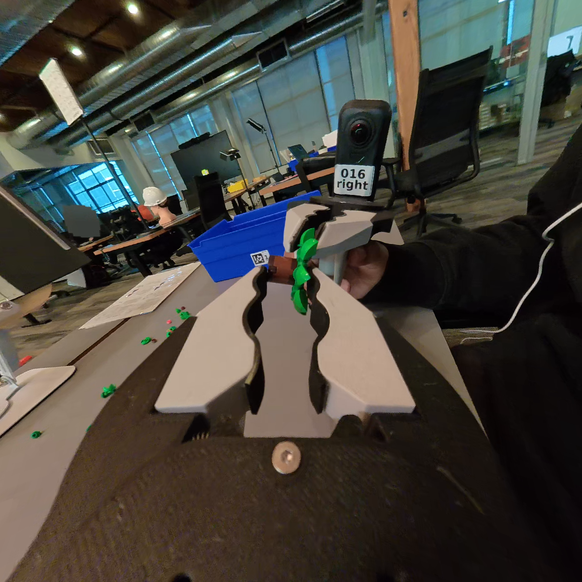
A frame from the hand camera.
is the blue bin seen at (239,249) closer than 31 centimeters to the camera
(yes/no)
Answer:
no
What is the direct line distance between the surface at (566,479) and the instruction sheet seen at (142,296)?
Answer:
75.4 centimeters
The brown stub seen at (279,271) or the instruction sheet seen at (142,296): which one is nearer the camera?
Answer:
the brown stub
